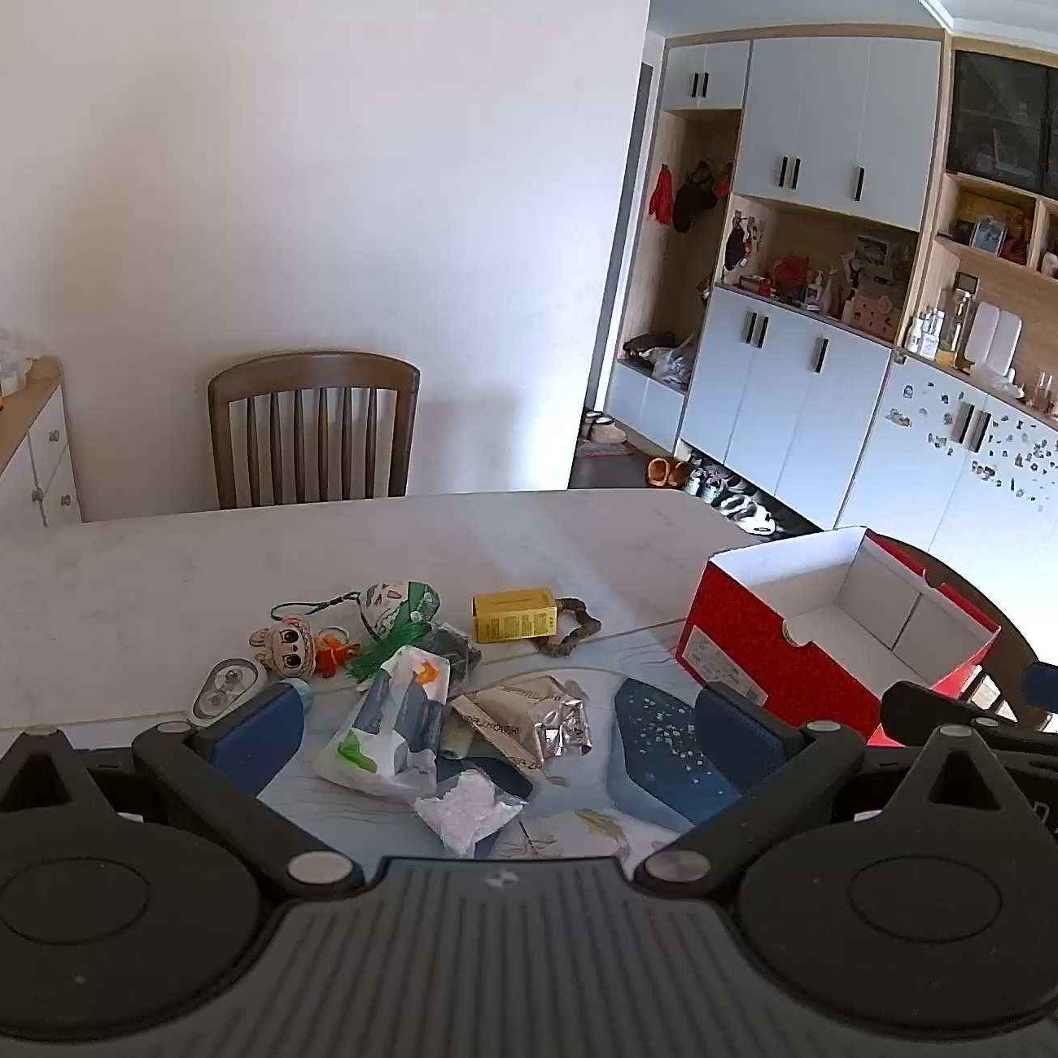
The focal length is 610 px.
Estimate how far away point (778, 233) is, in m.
2.263
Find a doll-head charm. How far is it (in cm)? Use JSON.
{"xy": [286, 648], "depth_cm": 43.6}
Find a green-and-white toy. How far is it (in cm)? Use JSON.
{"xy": [401, 601], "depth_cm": 51.6}
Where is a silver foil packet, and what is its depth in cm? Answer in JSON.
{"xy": [535, 720], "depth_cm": 44.4}
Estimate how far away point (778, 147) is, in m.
1.853
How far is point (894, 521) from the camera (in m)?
1.865
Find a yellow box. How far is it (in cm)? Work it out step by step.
Pixel: (514, 615)
Edge pixels: (473, 619), (557, 610)
Size in the image = sqrt((557 - 473)**2 + (619 - 610)**2) = 84 px
True size ~ 7.3 cm
Distance from the camera = focal length * true size / size in the image = 610 * 7.3 / 84 = 53.0 cm
